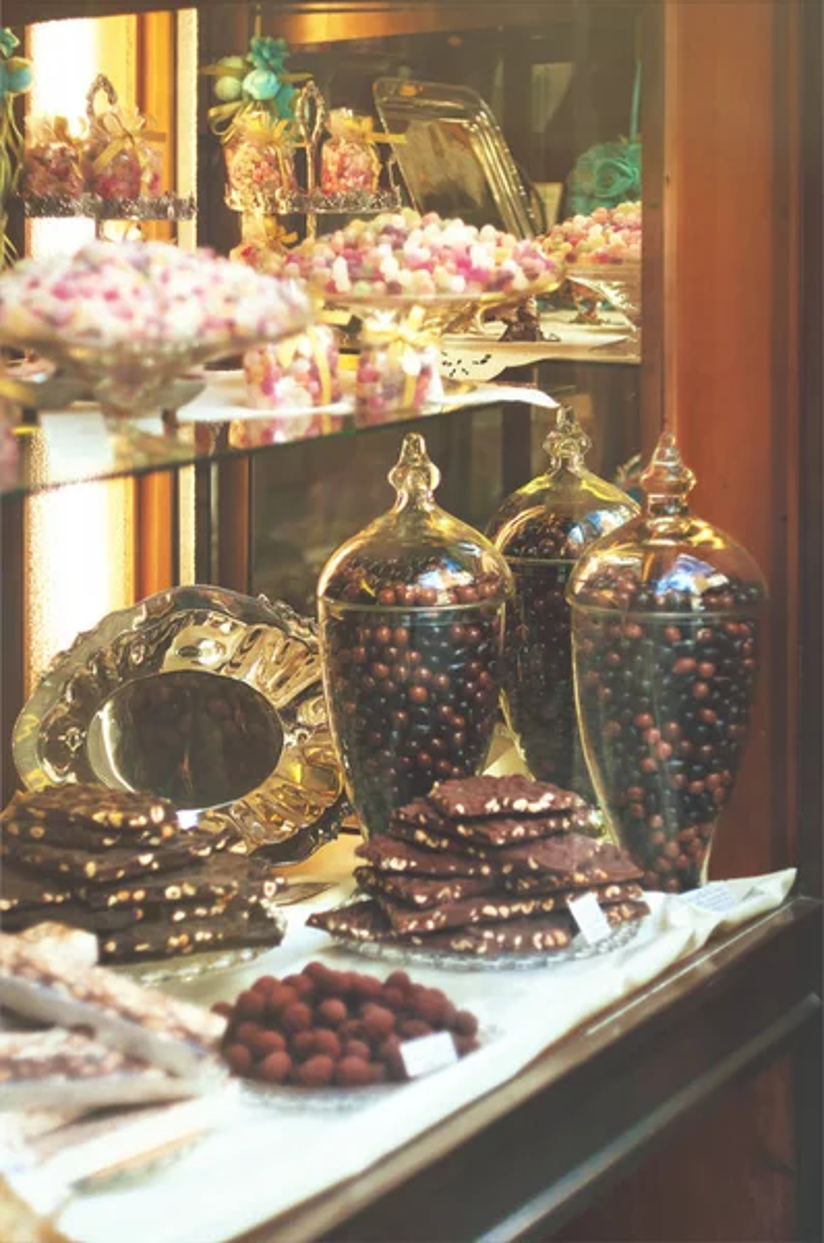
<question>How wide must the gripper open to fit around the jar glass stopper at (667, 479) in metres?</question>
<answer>Around 0.04 m.</answer>
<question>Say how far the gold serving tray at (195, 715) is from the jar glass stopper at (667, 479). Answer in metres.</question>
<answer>Around 0.42 m.</answer>
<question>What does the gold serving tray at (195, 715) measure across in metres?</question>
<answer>Around 0.24 m.</answer>
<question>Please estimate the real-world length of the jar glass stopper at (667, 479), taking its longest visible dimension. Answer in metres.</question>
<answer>Around 0.06 m.</answer>
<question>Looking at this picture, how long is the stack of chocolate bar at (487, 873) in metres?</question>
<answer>Around 0.23 m.</answer>
